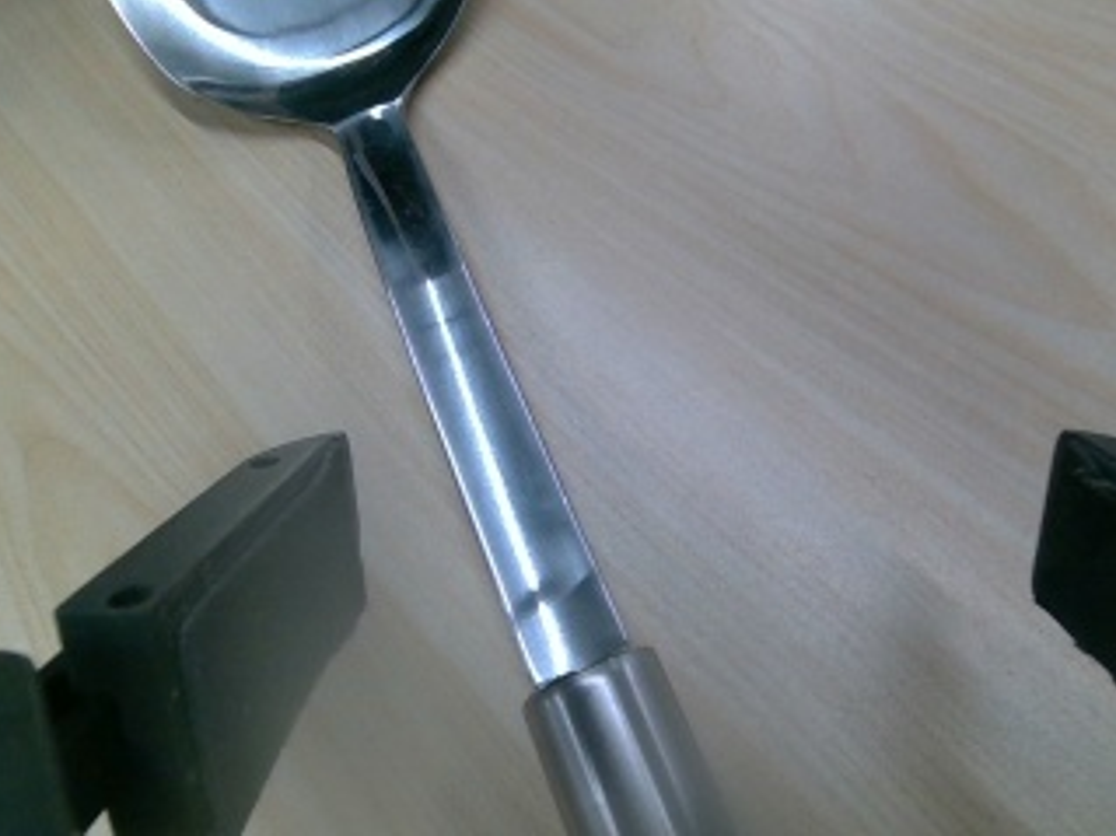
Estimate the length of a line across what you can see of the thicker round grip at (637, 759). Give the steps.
True size ≈ 2.3 cm
Opposite edges: (555, 795), (690, 737)
Size in pixels = √((690 - 555)² + (795 - 737)²) = 147 px
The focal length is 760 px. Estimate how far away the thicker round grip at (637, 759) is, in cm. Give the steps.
Distance = focal length · true size / size in pixels = 760 · 2.3 / 147 = 11.9 cm
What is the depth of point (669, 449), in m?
0.144
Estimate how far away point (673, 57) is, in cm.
18.5
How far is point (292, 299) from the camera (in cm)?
16.9
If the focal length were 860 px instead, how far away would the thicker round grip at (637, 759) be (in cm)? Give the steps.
Distance = focal length · true size / size in pixels = 860 · 2.3 / 147 = 13.5 cm
